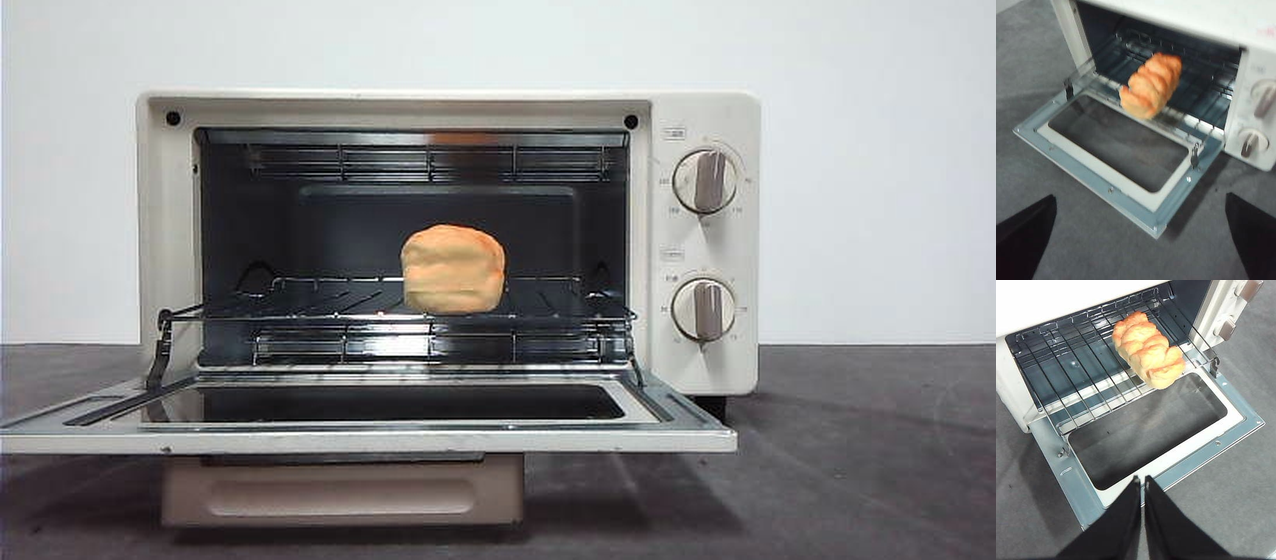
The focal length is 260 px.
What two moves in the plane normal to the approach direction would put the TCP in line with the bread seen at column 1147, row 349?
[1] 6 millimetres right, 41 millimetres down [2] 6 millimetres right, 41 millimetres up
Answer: [2] 6 millimetres right, 41 millimetres up
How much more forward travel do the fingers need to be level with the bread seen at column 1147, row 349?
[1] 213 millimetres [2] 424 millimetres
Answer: [1] 213 millimetres
